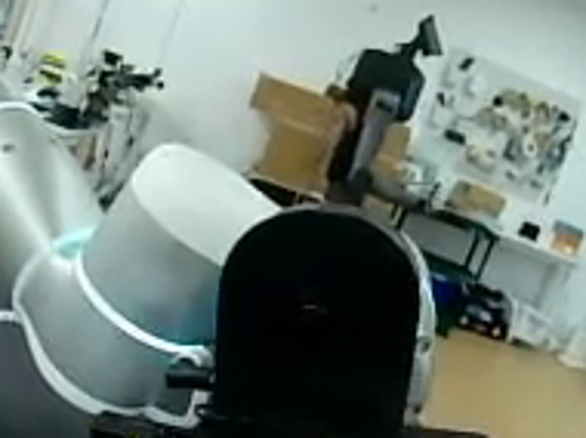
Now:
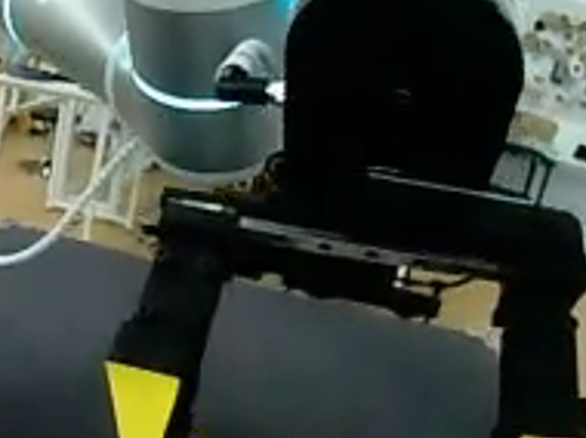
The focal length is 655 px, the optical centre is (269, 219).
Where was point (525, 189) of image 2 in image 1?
[466, 262]
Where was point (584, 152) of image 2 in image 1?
[529, 230]
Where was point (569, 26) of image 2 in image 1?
[527, 104]
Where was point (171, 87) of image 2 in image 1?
moved
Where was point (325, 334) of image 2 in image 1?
hidden
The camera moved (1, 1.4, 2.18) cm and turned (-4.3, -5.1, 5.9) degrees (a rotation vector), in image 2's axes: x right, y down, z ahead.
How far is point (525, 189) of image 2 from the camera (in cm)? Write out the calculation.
Match in image 1: (466, 262)
Lens distortion: too large to triangulate
Estimated depth ≈ 426.8 cm
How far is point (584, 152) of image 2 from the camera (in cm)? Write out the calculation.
Match in image 1: (529, 230)
Lens distortion: too large to triangulate
Estimated depth ≈ 420.4 cm
